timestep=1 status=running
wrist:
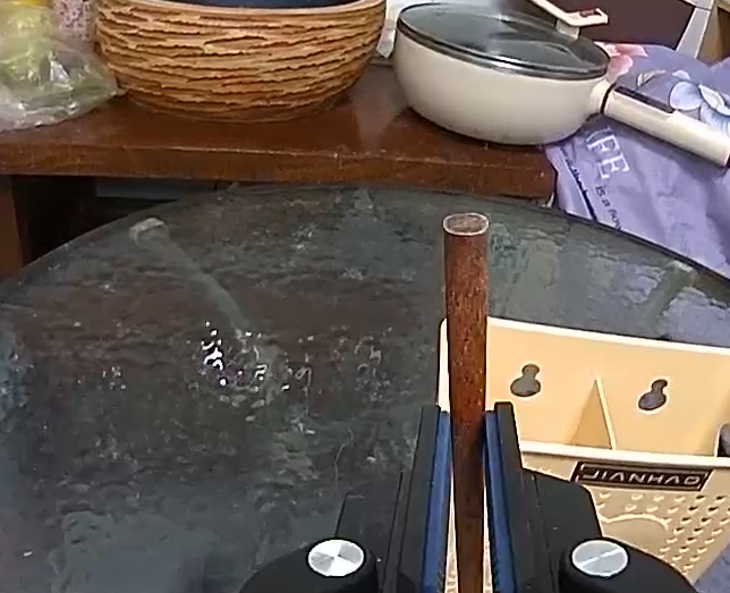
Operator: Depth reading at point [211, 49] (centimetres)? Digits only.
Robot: 71.3
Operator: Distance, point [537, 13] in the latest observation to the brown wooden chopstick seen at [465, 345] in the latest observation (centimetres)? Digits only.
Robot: 97.8
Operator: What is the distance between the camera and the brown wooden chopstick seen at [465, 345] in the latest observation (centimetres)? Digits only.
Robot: 11.2
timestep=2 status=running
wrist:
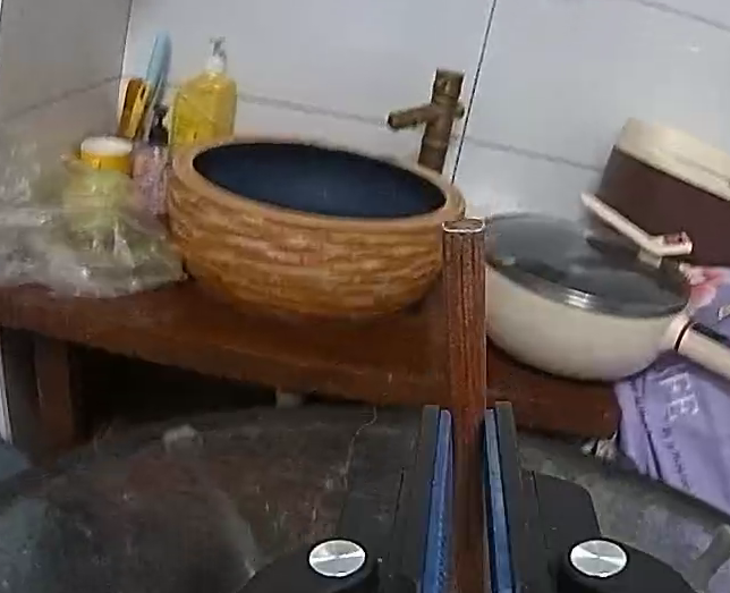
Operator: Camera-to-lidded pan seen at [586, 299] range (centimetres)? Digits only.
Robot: 73.9
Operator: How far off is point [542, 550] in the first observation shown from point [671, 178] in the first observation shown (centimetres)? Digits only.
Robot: 82.5
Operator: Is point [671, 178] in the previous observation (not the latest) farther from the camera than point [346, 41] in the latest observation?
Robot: Nope.
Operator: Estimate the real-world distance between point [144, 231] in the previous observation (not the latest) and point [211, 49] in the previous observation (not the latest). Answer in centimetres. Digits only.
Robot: 23.9
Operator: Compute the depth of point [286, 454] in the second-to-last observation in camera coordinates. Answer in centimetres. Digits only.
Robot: 41.8
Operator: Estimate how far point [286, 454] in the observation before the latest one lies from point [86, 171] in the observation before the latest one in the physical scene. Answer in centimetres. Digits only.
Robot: 47.8
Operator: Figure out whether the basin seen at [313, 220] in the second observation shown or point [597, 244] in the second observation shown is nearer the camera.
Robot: basin seen at [313, 220] in the second observation shown
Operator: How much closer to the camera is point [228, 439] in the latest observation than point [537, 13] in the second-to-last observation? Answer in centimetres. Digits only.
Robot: 33.8
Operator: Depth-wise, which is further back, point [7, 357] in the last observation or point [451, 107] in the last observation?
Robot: point [451, 107] in the last observation
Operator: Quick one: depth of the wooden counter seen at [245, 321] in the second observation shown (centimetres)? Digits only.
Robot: 80.9
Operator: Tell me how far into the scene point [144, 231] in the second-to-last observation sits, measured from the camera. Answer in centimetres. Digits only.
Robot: 60.1
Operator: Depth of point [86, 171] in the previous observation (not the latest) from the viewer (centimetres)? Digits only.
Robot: 73.8
